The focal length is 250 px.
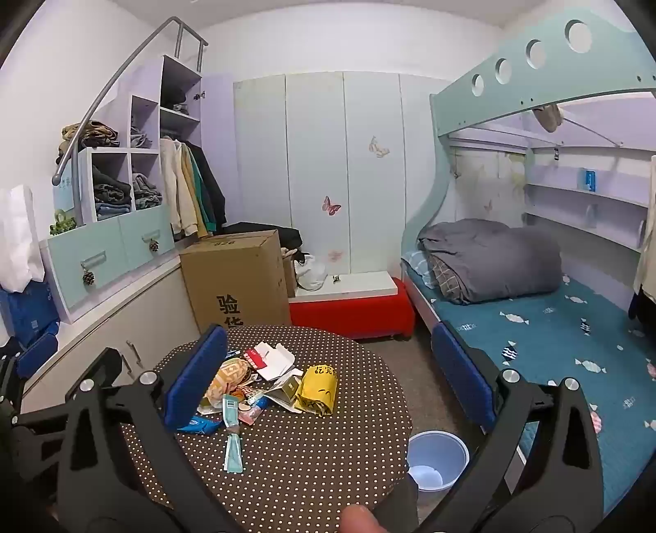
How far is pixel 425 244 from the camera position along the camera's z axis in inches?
62.23

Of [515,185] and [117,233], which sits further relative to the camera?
[515,185]

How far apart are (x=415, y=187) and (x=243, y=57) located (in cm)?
163.3

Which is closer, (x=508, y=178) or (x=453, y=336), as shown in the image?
(x=453, y=336)

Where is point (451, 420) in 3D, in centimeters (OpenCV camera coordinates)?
(59.1, 81.6, 91.8)

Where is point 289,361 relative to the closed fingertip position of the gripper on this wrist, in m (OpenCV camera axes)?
(-0.085, 0.191, 0.361)

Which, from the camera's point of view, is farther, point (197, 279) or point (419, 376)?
point (419, 376)

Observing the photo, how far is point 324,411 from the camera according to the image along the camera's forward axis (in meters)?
0.371

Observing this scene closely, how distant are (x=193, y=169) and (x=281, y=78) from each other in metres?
0.902

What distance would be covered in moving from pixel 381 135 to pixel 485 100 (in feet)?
2.669

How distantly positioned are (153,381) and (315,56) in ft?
6.507

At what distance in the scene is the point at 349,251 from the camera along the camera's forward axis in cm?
181.3

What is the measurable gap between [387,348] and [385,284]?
17.13 inches

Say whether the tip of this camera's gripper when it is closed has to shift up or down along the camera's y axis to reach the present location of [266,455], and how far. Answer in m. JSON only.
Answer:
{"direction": "down", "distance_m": 0.278}

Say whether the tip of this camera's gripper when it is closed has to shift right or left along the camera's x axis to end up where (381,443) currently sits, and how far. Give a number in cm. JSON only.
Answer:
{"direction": "right", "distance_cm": 8.0}

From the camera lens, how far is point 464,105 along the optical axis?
1.072 metres

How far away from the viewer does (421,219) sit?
1714 mm

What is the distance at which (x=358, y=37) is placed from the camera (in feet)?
4.458

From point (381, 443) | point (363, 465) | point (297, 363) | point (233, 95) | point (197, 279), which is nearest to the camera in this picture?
point (363, 465)

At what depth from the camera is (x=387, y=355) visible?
149.7cm

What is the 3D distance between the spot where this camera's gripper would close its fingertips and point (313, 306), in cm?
142.3

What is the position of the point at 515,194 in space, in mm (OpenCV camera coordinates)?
(1547, -478, 1641)

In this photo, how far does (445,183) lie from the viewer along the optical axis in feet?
5.376

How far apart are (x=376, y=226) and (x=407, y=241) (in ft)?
0.821

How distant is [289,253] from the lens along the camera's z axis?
154.4 cm

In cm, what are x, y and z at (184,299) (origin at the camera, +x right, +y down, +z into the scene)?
(-72.5, 23.6, 109.8)

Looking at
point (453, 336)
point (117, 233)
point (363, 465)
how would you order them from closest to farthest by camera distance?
point (453, 336)
point (363, 465)
point (117, 233)
